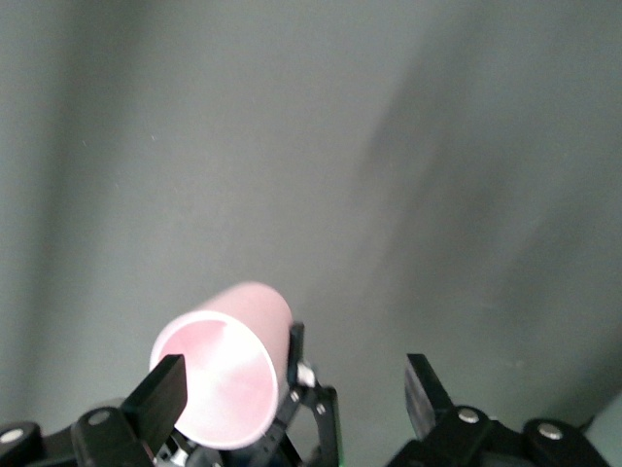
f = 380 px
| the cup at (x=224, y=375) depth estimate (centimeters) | 25.7 |
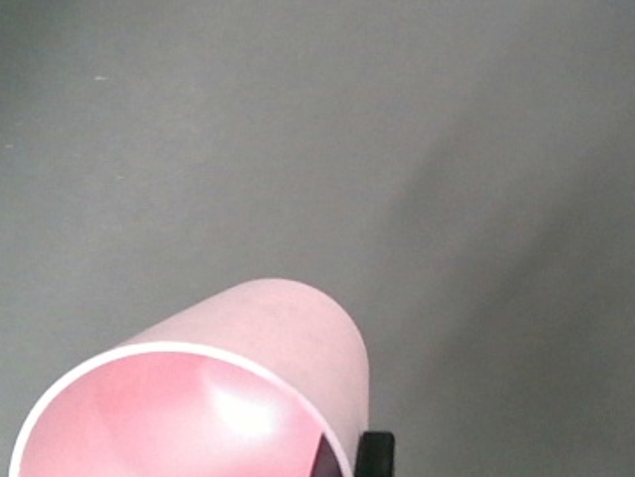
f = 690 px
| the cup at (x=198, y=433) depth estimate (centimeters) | 20.6 |
